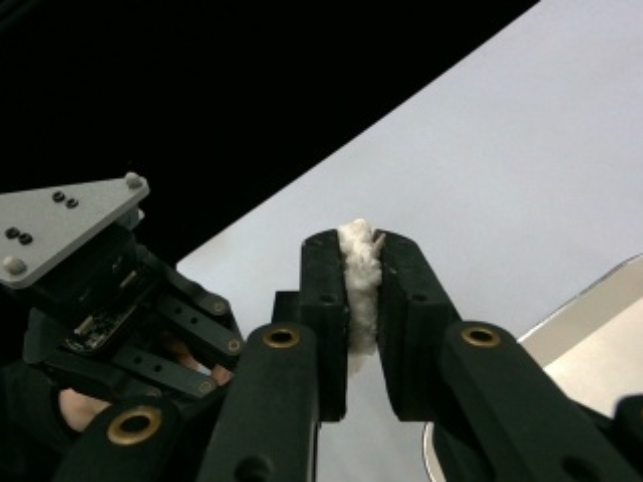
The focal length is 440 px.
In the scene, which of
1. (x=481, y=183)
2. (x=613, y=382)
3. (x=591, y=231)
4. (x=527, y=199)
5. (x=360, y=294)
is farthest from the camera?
(x=481, y=183)

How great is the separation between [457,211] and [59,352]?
9.89 inches

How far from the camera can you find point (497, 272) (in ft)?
0.83

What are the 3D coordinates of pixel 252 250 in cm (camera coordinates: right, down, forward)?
(-6.8, 0.9, 43.1)

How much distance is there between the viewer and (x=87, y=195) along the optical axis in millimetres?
156

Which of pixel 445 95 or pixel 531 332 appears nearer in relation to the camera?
pixel 531 332

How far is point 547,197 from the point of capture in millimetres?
272

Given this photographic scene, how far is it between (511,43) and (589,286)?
1.164 ft

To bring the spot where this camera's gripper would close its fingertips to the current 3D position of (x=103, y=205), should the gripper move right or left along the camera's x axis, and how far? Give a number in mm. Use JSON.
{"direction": "left", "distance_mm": 86}

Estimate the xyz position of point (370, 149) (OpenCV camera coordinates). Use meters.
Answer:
(0.051, -0.094, 0.451)

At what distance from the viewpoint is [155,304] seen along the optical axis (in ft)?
0.65

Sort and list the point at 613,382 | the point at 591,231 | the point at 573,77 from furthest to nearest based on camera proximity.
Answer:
1. the point at 573,77
2. the point at 591,231
3. the point at 613,382

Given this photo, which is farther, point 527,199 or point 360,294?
point 527,199

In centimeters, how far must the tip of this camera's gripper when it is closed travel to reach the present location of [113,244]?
10.6

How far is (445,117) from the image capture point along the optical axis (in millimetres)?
417

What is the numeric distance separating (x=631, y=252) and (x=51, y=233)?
0.840ft

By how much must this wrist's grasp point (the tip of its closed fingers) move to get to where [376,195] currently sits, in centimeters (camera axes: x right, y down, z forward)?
(4.0, -4.6, 27.0)

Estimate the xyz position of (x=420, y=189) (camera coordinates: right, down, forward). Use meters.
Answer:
(0.080, -0.041, 0.353)

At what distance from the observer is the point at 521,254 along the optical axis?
0.25 meters

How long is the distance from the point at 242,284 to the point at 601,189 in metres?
0.28

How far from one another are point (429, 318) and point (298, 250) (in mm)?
311

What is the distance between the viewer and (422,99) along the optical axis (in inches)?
18.56

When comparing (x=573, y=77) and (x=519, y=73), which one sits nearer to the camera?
(x=573, y=77)

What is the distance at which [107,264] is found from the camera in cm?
16.9

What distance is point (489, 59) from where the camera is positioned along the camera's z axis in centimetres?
45.7

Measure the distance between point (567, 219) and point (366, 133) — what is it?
0.889 feet

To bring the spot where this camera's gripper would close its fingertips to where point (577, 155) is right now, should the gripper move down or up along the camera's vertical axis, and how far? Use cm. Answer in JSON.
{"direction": "up", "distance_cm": 6.2}
